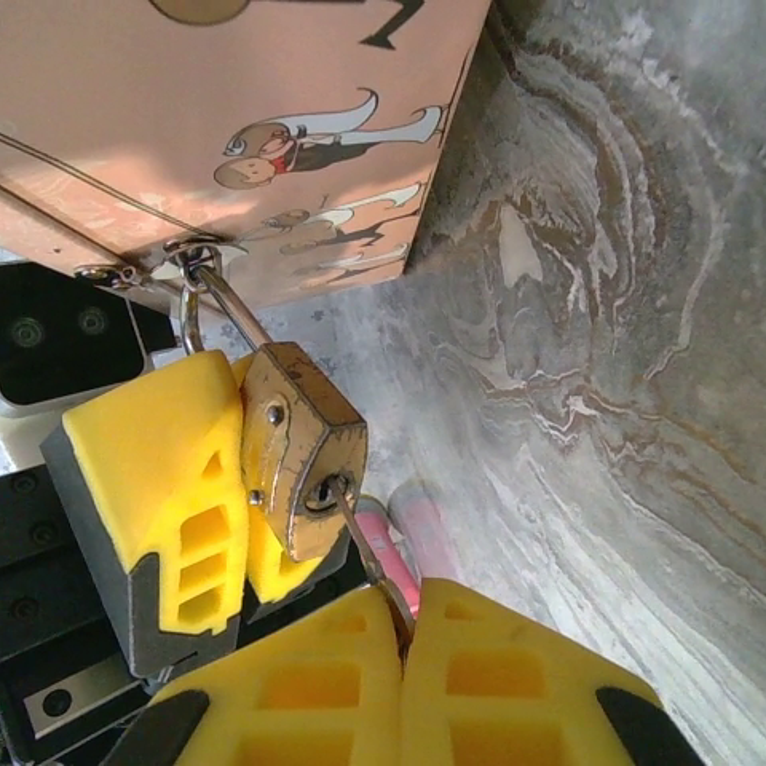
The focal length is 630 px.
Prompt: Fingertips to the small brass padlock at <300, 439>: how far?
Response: Approximately 31 millimetres.

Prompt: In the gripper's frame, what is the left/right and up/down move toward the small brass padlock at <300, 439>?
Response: Left by 16 millimetres; up by 22 millimetres.

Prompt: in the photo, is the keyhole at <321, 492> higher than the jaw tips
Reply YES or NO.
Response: YES.

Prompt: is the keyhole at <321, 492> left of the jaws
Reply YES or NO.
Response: YES.

